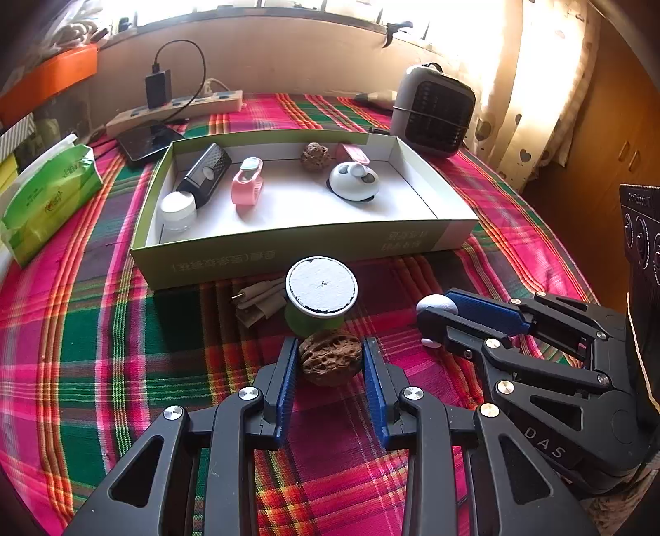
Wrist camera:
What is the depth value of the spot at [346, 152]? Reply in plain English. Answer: Estimated at 224mm.
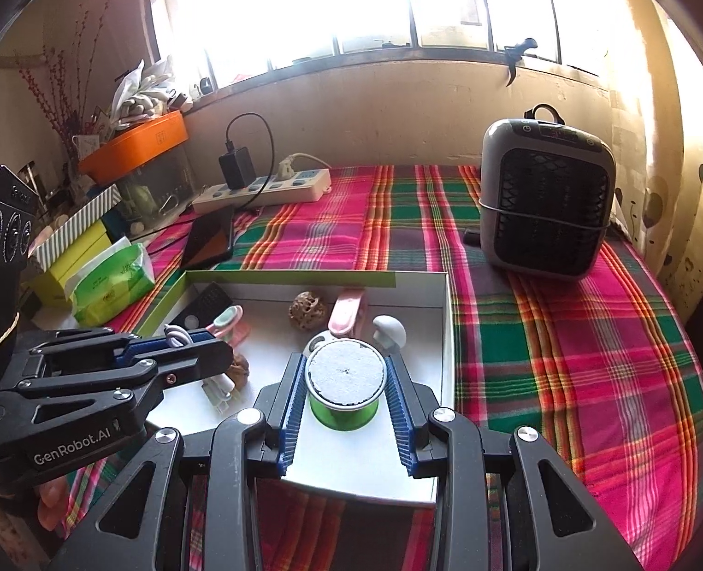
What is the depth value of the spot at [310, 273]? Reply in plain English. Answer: Estimated at 214mm.
